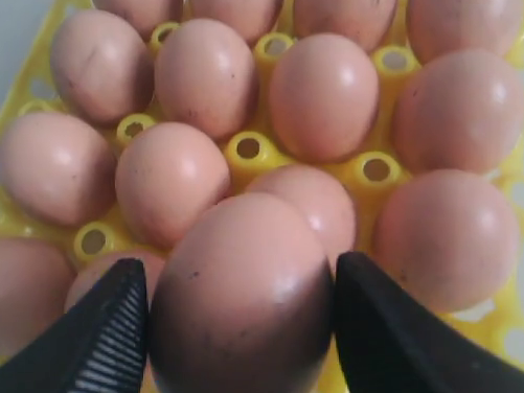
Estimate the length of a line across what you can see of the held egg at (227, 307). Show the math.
Real span ~ 3.8 cm
Endpoints: (152, 307), (332, 307)
Span in the image = 332 - 152 = 180 px
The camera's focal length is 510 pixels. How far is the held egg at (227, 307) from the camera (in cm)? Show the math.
Distance from the camera = focal length * real span / span in the image = 510 * 3.8 / 180 = 10.8 cm
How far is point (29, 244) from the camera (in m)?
0.19
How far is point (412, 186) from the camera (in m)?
0.16
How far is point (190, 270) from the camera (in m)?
0.10
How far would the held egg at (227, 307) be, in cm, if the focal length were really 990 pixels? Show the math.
Distance from the camera = focal length * real span / span in the image = 990 * 3.8 / 180 = 20.9 cm
